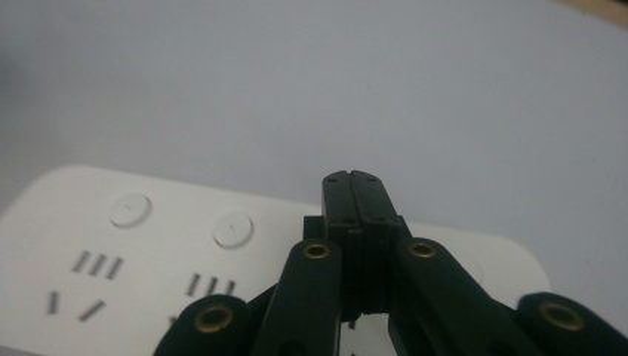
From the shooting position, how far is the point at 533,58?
9.46 inches

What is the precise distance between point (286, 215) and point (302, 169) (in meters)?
0.055

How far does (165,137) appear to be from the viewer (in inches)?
7.43

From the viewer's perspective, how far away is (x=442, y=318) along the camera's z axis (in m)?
0.051

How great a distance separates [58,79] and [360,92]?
20.5cm

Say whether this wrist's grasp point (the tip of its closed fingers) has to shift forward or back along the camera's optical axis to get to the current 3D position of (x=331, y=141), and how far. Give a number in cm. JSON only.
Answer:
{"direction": "forward", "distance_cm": 7.6}

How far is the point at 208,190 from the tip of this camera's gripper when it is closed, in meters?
0.055

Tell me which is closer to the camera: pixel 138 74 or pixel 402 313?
pixel 402 313

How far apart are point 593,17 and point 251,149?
31.7 cm

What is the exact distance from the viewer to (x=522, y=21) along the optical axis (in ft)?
0.887

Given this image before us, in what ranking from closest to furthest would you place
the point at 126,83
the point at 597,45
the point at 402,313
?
the point at 402,313, the point at 126,83, the point at 597,45

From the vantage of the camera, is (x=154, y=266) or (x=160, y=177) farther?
(x=160, y=177)

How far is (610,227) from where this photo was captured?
160 millimetres

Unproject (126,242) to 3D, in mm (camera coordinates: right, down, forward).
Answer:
(-69, 24, 118)

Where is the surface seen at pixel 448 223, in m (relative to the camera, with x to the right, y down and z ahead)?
(0.067, 0.023, 0.159)

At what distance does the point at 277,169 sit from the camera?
6.94 inches

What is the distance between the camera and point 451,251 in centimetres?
11.6

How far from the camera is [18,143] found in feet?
0.605

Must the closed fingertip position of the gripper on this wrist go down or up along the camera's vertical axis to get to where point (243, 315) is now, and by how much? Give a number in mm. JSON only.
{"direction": "down", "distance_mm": 17}

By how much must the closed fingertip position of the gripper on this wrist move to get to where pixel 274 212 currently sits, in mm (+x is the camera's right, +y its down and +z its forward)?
(-24, 7, 13)

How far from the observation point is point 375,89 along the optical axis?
0.216 meters

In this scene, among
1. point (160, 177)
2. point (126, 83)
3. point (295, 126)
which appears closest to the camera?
point (160, 177)

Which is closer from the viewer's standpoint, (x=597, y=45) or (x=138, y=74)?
(x=138, y=74)

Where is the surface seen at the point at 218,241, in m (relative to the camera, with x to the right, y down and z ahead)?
(-0.035, 0.023, 0.117)

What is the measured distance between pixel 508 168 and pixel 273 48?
17.8 cm

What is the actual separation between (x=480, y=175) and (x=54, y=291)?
0.196 metres

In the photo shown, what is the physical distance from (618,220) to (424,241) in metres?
0.158
